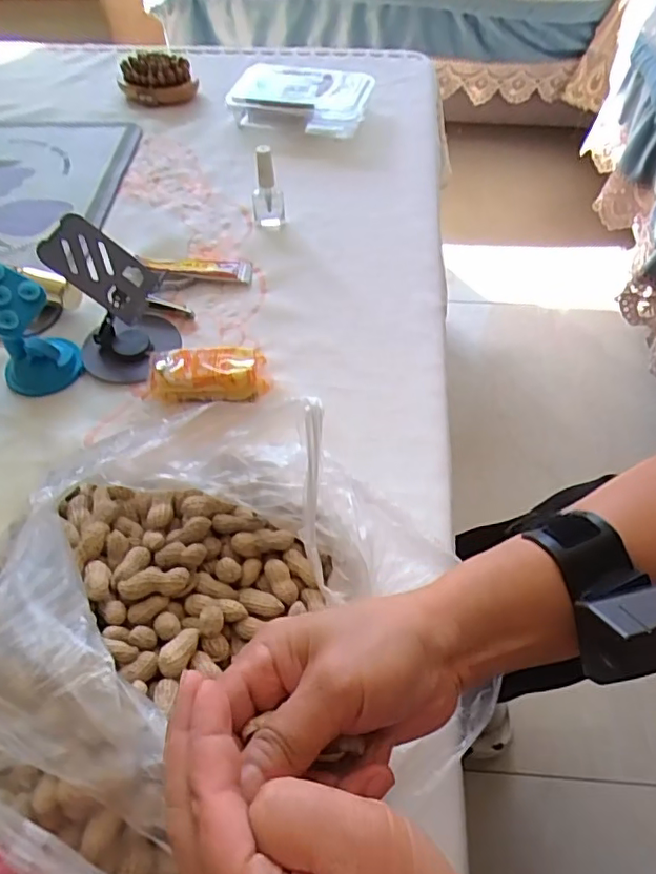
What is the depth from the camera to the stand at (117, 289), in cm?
47.6
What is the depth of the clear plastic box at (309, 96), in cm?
74.4
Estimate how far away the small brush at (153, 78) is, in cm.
77.5
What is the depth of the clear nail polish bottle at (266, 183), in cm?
59.9
